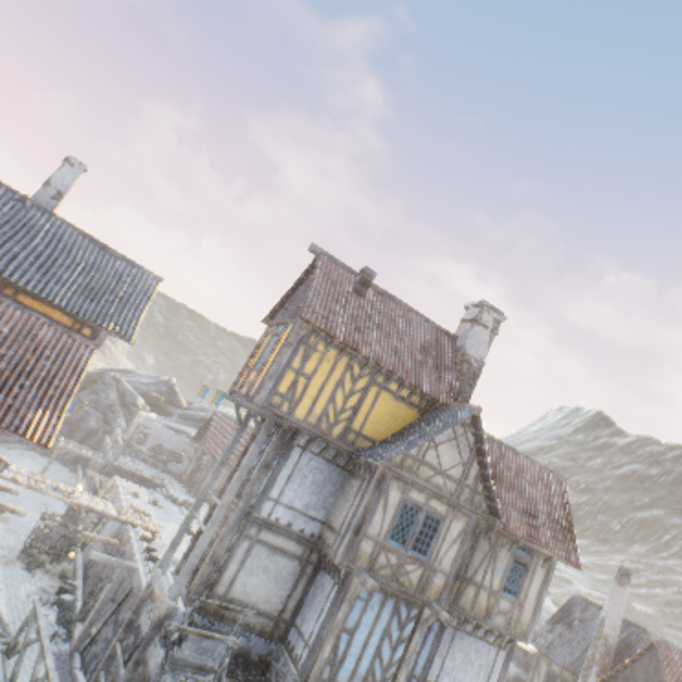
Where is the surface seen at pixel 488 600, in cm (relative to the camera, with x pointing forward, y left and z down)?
(2176, -540, 895)

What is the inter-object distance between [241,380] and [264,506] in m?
4.62

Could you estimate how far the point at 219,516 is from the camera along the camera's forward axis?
20309mm

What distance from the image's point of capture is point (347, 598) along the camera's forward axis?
1874 cm

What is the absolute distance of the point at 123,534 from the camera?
30.6 m

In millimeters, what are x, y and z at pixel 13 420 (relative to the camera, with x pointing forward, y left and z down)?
(18825, 8931, 2012)

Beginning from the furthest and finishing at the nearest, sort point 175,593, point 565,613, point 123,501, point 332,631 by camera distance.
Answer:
1. point 123,501
2. point 565,613
3. point 175,593
4. point 332,631

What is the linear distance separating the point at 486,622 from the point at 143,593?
11.6 metres

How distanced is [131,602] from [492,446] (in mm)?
14257

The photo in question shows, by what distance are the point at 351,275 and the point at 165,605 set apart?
39.1ft

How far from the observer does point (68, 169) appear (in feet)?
84.3

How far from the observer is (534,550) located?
73.4 feet

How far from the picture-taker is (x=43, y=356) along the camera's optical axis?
2031 cm

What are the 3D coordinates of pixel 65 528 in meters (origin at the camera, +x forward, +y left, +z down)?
(33.19, 12.98, 8.76)

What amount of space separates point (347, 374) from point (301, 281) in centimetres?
458

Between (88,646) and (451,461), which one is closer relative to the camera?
(451,461)

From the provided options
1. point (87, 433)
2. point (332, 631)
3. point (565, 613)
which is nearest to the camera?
point (332, 631)

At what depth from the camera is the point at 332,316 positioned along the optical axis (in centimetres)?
2095

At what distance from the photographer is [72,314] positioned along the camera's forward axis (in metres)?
24.0

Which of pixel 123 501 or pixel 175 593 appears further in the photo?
pixel 123 501

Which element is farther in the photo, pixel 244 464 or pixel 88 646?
pixel 88 646

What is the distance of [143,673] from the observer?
19755mm

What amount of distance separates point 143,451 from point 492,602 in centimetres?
3801
